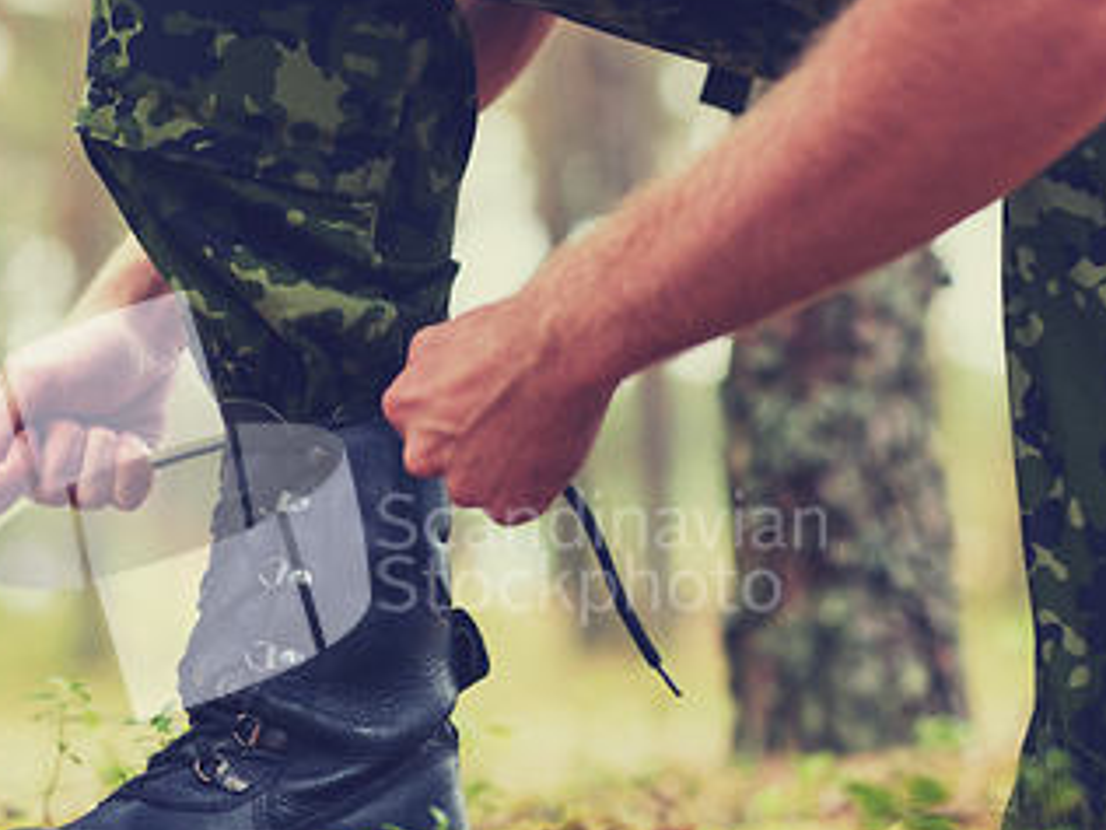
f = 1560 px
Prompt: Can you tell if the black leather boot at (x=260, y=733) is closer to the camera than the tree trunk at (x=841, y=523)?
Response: yes

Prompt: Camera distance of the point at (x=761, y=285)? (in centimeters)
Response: roughly 65.4 cm

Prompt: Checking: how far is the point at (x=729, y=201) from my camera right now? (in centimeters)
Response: roughly 64.8 cm

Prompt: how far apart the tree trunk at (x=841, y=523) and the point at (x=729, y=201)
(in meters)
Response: roughly 1.009 m

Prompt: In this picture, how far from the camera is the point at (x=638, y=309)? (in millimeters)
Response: roughly 673 mm

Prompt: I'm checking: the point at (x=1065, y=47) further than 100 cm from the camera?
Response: no

